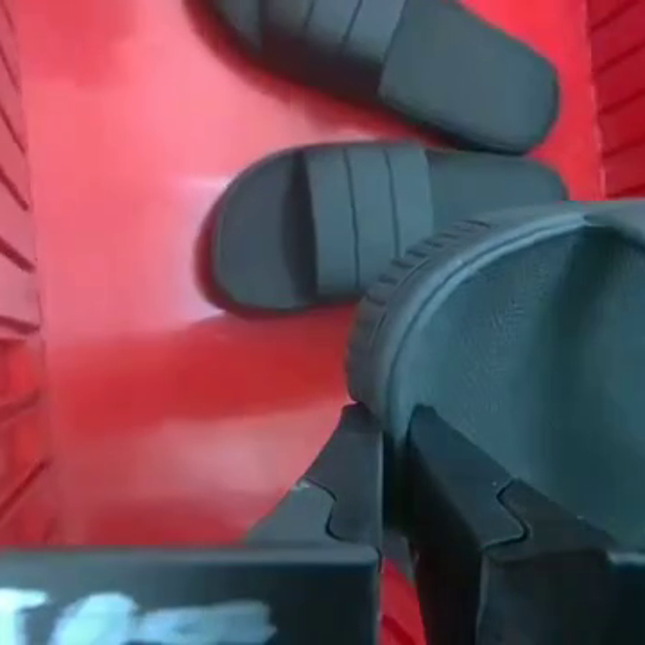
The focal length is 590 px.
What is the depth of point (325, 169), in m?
0.314
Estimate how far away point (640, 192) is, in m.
0.408
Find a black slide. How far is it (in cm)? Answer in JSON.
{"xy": [335, 205], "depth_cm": 31.0}
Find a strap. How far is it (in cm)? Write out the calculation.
Position in the image: (371, 196)
Edges: (314, 223), (432, 213)
Span in the image = √((432 − 314)² + (223 − 213)²) = 118 px
Actual span ≈ 6.5 cm
Distance = focal length × actual span ÷ span in the image = 590 × 6.5 ÷ 118 = 32.5 cm
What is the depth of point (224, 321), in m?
0.339
